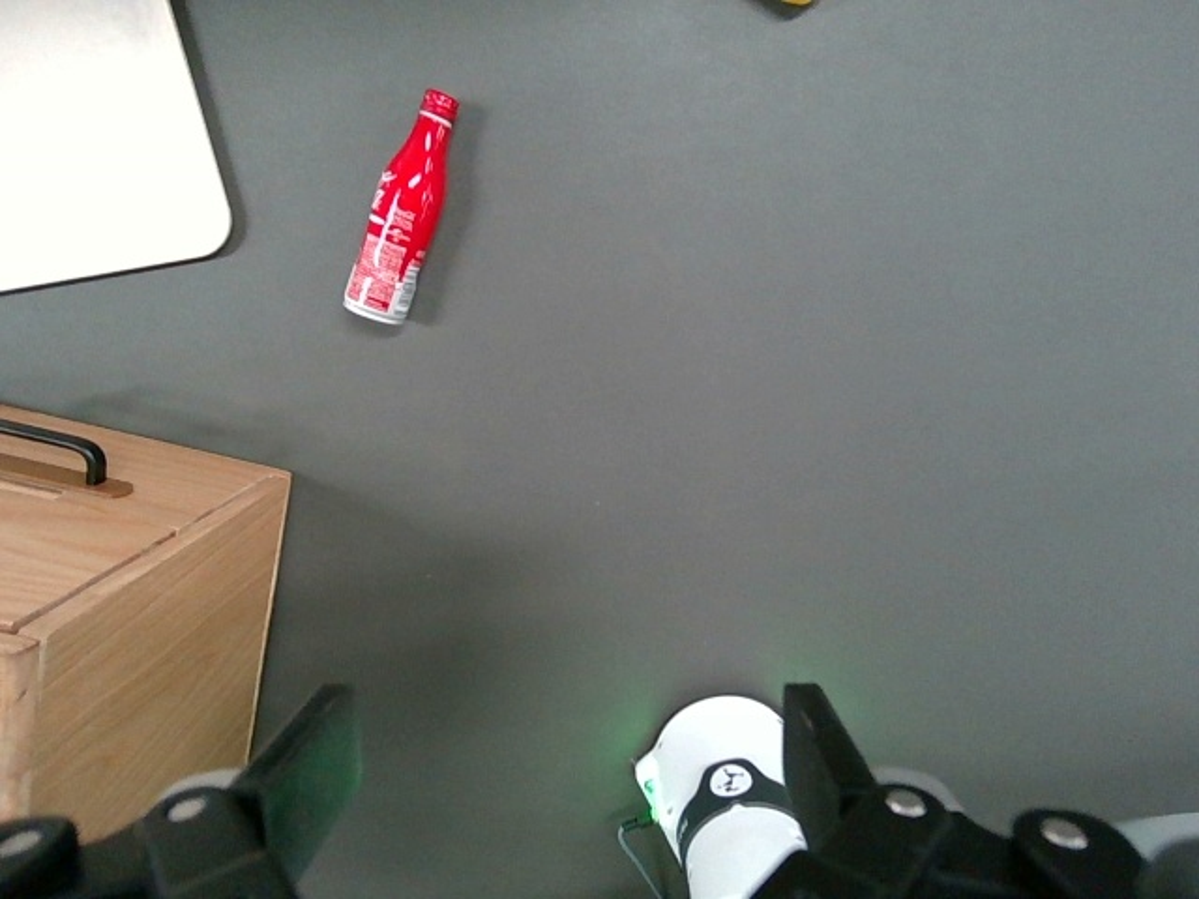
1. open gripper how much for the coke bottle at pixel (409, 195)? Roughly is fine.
5 centimeters
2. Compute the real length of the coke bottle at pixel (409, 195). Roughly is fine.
19 centimeters
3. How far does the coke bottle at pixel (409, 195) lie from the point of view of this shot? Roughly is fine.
58 centimeters
